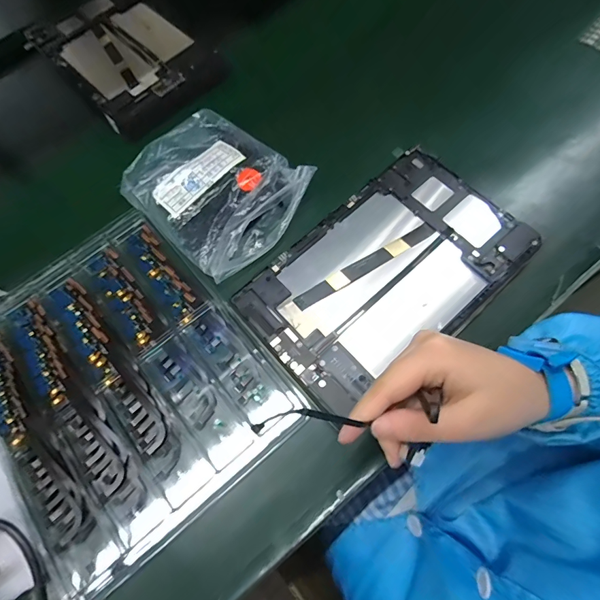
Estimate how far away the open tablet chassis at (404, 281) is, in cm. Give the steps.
Endpoints: (284, 365), (487, 198)
Real span ~ 23.1 cm
Span in pixels = sqrt((487 - 284)**2 + (365 - 198)**2) = 263 px
Focal length ~ 380 px
Distance = focal length * real span / span in pixels = 380 * 23.1 / 263 = 33.4 cm
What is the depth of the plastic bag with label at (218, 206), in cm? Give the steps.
Endpoints: (153, 140), (275, 245)
Real span ~ 16.4 cm
Span in pixels = sqrt((275 - 153)**2 + (245 - 140)**2) = 161 px
Distance = focal length * real span / span in pixels = 380 * 16.4 / 161 = 38.7 cm
